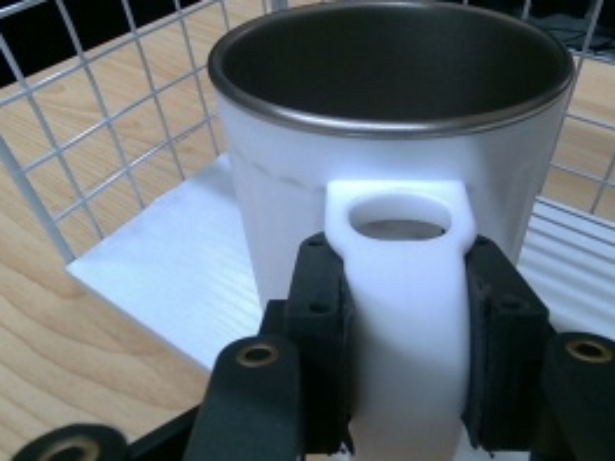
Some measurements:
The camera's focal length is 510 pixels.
Query: Estimate how far from the lens the spot at pixel 281,370 is.
Result: 6.3cm
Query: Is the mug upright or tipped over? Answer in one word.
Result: Upright
Query: Between the white mug at pixel 384,174 and the spot at pixel 171,64, how far is it?
Result: 35.5cm
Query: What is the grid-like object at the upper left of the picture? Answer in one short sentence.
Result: It is a metal wire rack or basket side.
Query: Which one is more in the foreground, the white mug at pixel 384,174 or the spot at pixel 12,448?
Result: The white mug at pixel 384,174
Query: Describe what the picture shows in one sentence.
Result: A black robot gripper is holding a white mug by its handle, with a wire rack and a light wood surface around it.
